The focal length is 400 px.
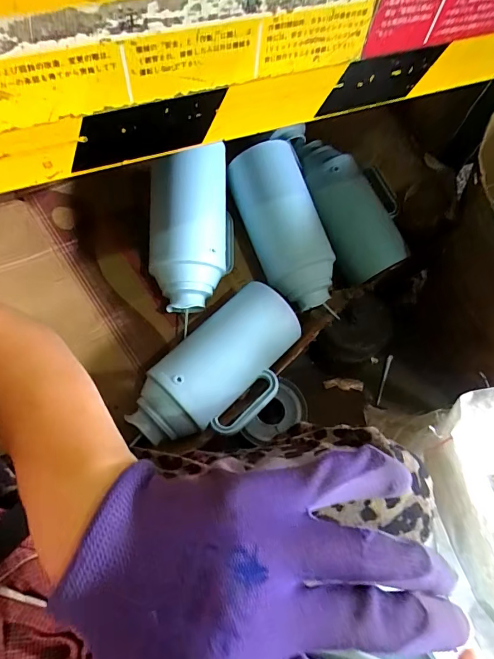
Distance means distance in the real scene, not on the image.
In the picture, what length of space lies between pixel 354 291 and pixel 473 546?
537 mm

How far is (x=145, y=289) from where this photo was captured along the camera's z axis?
83.6 centimetres

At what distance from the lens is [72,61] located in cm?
25.2

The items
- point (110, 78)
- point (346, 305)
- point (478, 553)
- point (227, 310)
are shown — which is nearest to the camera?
point (110, 78)

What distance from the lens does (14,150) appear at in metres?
0.286

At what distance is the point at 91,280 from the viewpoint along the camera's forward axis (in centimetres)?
81.3

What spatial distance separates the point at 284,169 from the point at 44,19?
1.900 feet

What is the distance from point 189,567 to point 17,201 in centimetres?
84.3

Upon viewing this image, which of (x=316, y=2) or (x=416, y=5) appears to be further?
(x=416, y=5)

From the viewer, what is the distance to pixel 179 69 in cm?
28.5

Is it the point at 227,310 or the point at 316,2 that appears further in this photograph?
the point at 227,310

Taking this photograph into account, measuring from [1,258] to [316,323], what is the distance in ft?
2.060

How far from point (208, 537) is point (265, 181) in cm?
72.6

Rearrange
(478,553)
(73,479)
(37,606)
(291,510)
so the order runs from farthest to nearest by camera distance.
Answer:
(478,553), (37,606), (73,479), (291,510)

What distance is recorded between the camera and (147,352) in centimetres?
81.0

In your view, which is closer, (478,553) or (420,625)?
(420,625)

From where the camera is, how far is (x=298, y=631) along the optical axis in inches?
5.66

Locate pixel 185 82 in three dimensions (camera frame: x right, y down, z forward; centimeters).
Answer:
(-4.6, -18.3, 29.5)

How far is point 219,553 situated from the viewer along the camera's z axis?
15.3cm

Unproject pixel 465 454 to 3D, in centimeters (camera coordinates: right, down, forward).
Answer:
(24.6, 14.1, 44.9)

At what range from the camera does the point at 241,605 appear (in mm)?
141

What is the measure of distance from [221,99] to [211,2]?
0.069 meters

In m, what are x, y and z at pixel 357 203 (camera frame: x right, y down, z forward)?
(0.245, -0.280, 0.885)
